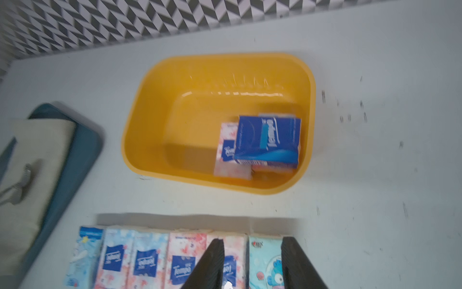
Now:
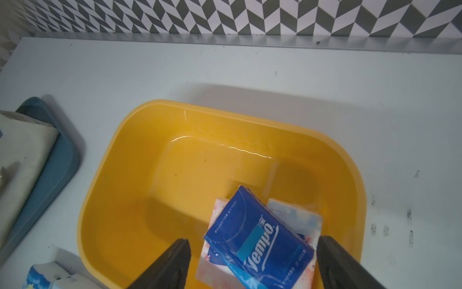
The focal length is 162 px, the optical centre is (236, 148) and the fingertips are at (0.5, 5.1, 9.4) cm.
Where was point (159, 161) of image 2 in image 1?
[170, 117]
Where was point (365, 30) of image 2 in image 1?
[312, 2]
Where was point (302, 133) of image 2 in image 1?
[278, 54]
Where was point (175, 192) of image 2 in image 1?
[187, 134]
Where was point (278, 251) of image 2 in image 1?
[281, 128]
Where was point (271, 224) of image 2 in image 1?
[270, 119]
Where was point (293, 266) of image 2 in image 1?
[293, 129]
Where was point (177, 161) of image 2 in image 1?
[185, 113]
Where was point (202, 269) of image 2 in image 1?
[218, 167]
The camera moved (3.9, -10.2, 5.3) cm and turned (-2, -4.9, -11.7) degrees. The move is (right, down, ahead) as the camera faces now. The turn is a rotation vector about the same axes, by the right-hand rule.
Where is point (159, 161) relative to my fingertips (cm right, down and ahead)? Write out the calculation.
Match in image 1: (170, 117)
Lens distortion: small
Without the rotation = (170, 117) rotated by (2, 4.9, 11.7) degrees = (193, 101)
Shift in y = 101 − 161 = -60 px
Pixels from centre = 101 − 148 = -47 px
Depth = (focal length × move down − pixels from centre × move ahead) ÷ shift = (162 × (-10.2) − (-47) × 5.3) ÷ (-60) = (-1652.4 − (-249.1)) ÷ (-60) = -1403.3 ÷ (-60) = 23.4 cm
Right of the camera = (x − centre x) × depth ÷ focal length = (159 − 236) × 23.4 ÷ 162 = -11.1 cm
Down from the camera = (y − centre y) × depth ÷ focal length = (161 − 148) × 23.4 ÷ 162 = 1.9 cm
From the fingertips = (right, down, depth) − fingertips = (-11.1, 1.9, 23.4) − (0.5, 5.1, 9.4) = (-11.6, -3.2, 14.0) cm
Between the fingers? no
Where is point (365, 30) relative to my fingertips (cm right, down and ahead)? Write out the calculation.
Match in image 1: (312, 2)
Lens distortion: small, but non-square pixels can throw off triangulation
Depth ≈ 19.7 cm
Right of the camera ≈ 15.7 cm
Down from the camera ≈ -13.4 cm
From the fingertips = (right, down, depth) − fingertips = (15.7, -13.4, 19.7) − (0.5, 5.1, 9.4) = (15.2, -18.5, 10.3) cm
Between the fingers? no
